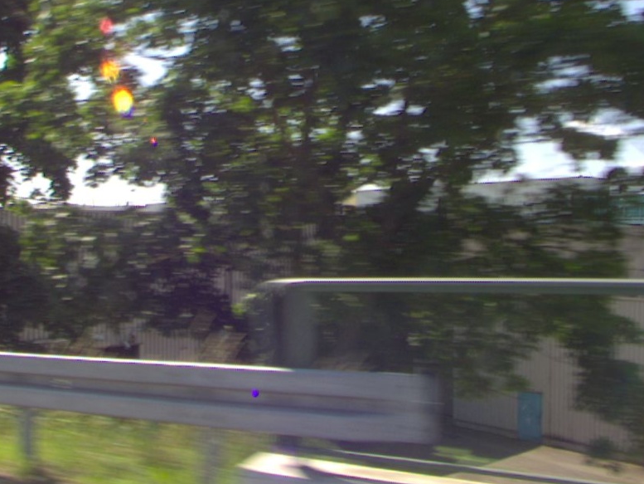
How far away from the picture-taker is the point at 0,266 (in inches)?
504

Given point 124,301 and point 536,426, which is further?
point 536,426

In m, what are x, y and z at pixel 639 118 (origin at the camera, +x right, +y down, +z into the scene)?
(2.33, -0.88, 6.55)

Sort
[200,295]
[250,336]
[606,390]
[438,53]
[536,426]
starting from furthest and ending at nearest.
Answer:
1. [536,426]
2. [250,336]
3. [200,295]
4. [606,390]
5. [438,53]

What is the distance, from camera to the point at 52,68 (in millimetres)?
8381

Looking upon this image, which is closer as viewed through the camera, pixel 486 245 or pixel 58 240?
pixel 58 240

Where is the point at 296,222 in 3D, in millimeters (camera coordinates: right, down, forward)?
(-321, -214, 9451)

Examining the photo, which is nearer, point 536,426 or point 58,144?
point 58,144

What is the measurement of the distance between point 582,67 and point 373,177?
5.07 m

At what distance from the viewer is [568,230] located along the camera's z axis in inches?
395

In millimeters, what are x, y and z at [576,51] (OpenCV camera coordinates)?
(1858, -1363, 6469)

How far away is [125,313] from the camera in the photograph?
10699 millimetres

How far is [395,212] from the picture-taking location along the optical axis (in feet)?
26.2

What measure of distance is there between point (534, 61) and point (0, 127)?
5.38 metres

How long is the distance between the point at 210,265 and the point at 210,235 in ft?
1.89

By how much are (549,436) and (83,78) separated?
3039cm

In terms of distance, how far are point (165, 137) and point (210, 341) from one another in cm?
305

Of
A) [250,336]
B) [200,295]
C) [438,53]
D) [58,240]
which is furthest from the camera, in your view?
[250,336]

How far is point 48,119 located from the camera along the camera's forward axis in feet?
30.4

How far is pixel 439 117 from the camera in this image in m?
6.69

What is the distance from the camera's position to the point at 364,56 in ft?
19.9

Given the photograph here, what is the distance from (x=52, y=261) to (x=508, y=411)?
30229 mm

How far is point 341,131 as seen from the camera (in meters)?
11.1
